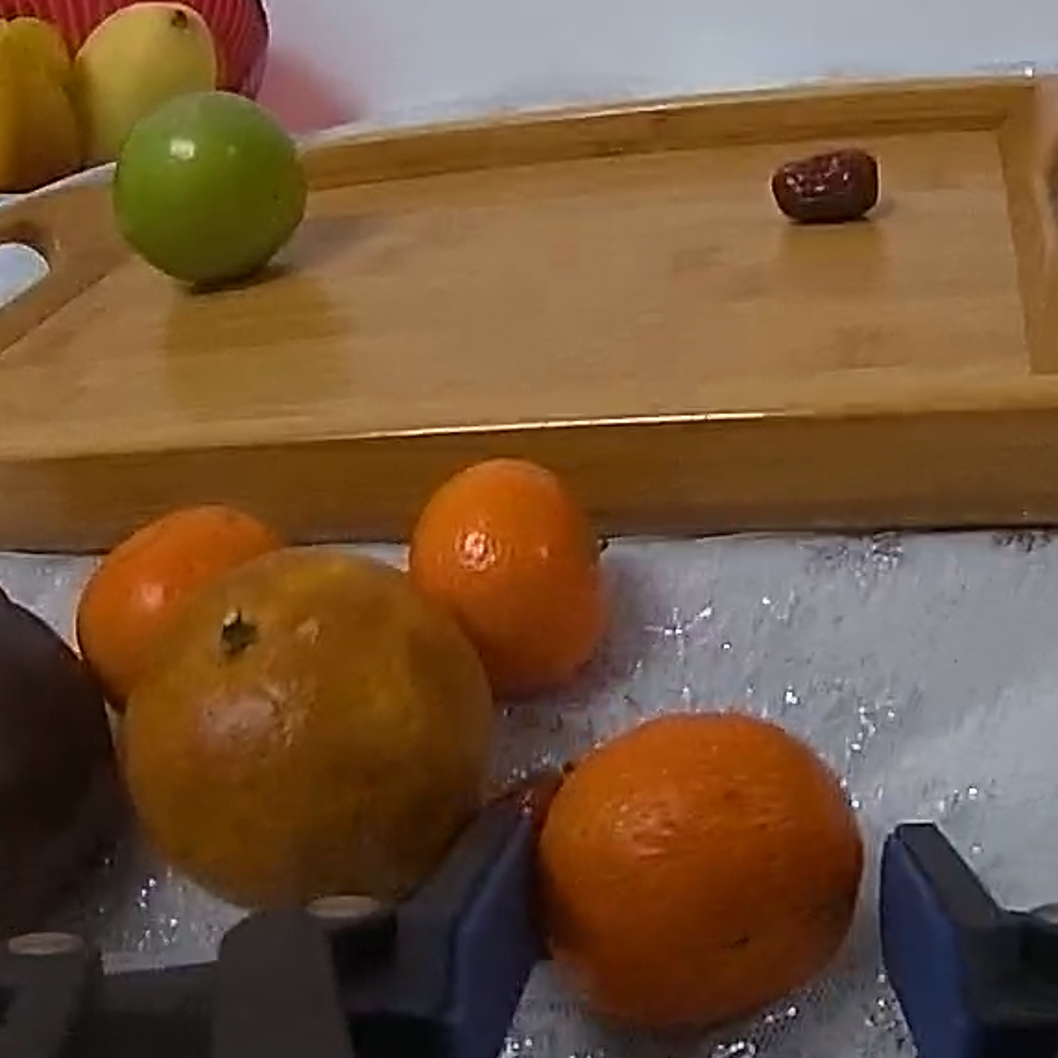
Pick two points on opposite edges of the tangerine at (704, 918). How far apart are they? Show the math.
Physical size ≈ 3.2 cm
Edges: (693, 714), (711, 1029)
Apparent size = sqrt((711 - 693)^2 + (1029 - 714)^2) = 316 px
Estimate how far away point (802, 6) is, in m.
0.722
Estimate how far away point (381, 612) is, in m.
0.178
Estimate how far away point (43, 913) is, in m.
0.182
